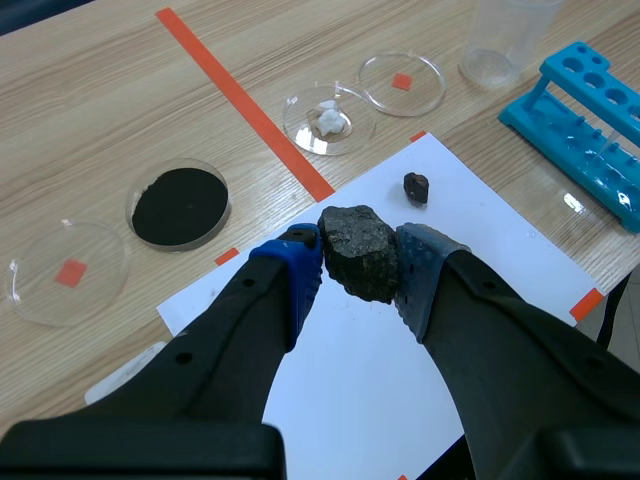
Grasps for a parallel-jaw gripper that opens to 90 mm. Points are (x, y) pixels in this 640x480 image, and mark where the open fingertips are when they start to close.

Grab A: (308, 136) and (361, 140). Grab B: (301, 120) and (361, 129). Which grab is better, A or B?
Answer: B

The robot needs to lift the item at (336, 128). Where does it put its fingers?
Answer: [[305, 120], [357, 121]]

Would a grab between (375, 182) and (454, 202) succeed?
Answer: Yes

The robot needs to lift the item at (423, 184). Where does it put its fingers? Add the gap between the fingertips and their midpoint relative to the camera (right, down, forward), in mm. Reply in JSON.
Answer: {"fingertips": [[389, 182], [439, 201]], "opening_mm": 46, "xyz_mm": [80, -48, 344]}

